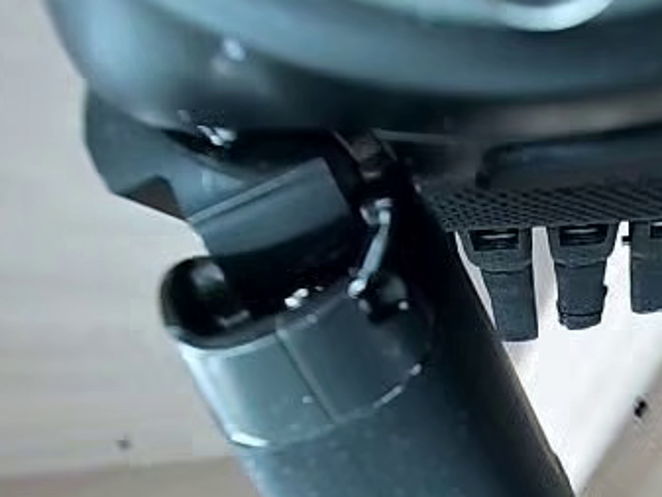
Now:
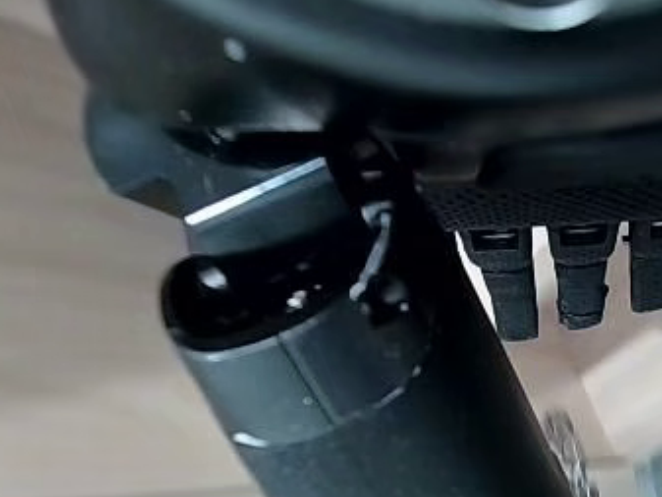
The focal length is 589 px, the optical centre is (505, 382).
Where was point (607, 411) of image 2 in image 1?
out of view
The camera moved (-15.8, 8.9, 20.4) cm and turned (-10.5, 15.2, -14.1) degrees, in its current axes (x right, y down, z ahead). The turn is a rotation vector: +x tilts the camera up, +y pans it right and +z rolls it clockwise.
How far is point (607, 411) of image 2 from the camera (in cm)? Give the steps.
Match in image 1: out of view, so can't triangulate
Depth by eye ~ 65.9 cm
